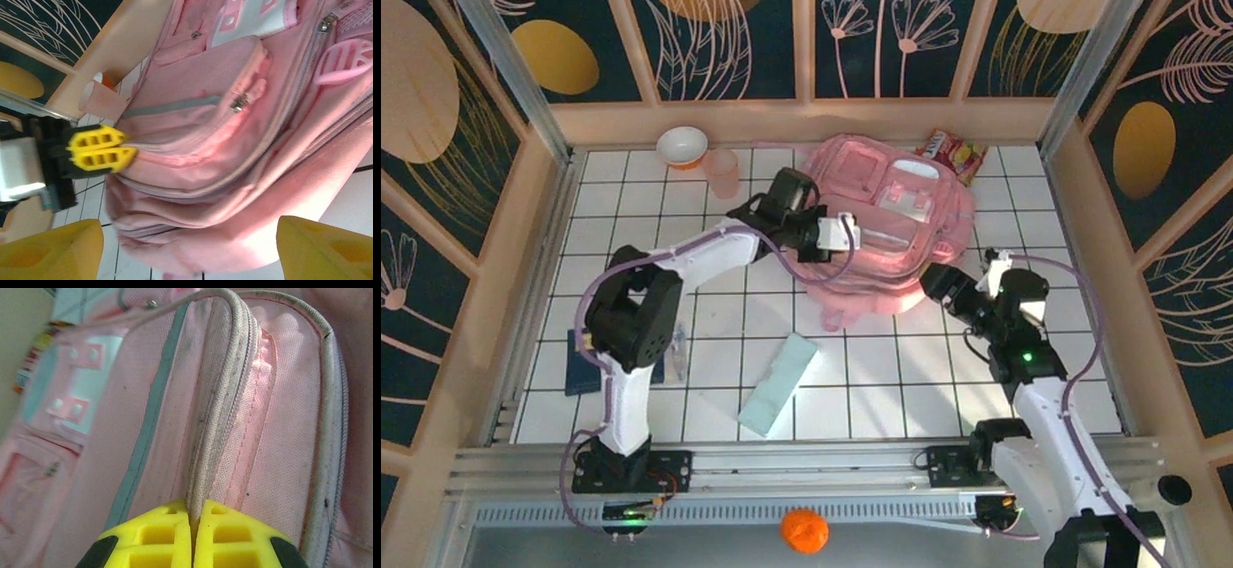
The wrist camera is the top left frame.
Measured from the camera, the bag at (233, 143) is 19 centimeters away.
Looking through the camera, the surface at (38, 84) is about 78 centimeters away.
The depth gap between the surface at (264, 255) and the farther surface at (54, 183) is 5 centimeters.
